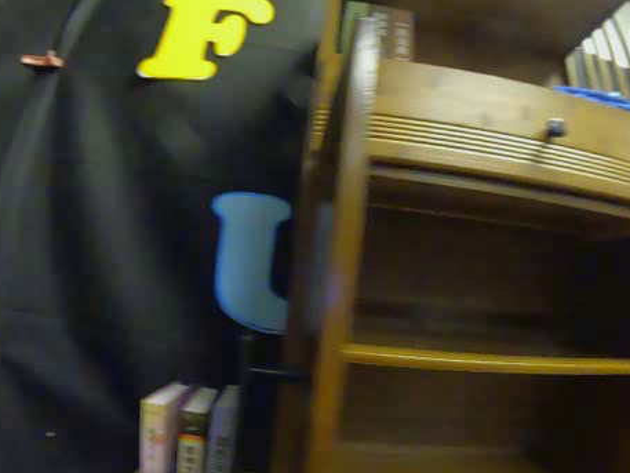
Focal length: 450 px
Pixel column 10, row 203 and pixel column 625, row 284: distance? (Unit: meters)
1.21 m
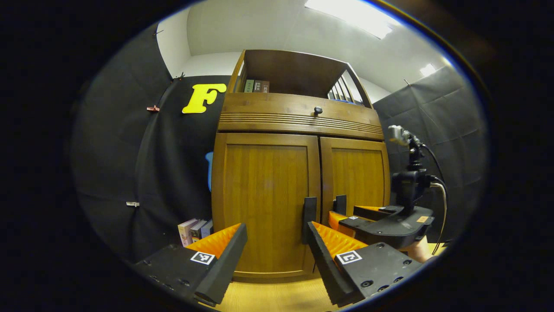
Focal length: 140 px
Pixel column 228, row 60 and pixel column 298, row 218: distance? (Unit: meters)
1.65 m
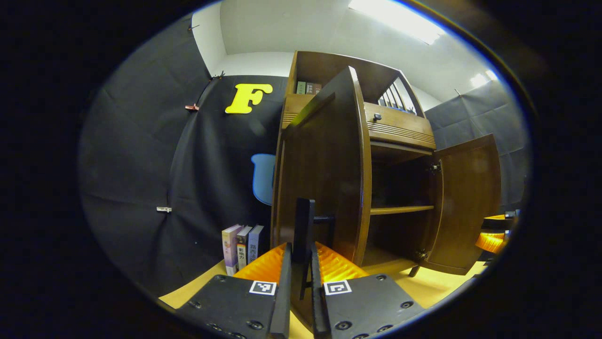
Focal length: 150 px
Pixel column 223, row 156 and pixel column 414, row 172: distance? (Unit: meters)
0.99 m
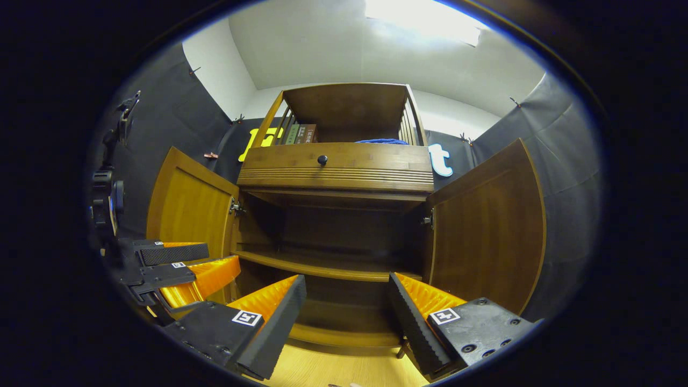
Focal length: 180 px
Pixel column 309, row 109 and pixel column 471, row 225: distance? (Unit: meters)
0.74 m
